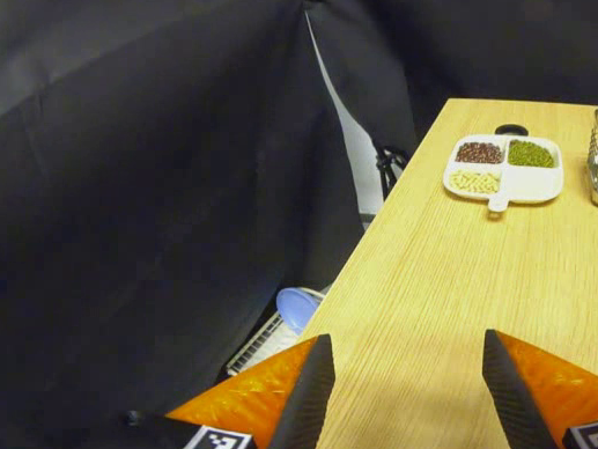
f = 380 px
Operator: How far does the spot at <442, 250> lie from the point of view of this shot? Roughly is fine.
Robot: Close to 37 cm.
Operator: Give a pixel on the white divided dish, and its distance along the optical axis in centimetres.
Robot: <506, 174>, 41 cm
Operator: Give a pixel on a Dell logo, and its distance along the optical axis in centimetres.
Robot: I don't see the Dell logo anywhere in the frame.
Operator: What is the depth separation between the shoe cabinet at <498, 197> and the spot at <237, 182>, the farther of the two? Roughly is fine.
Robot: I'd need a view that shows the shoe cabinet, and this one doesn't.
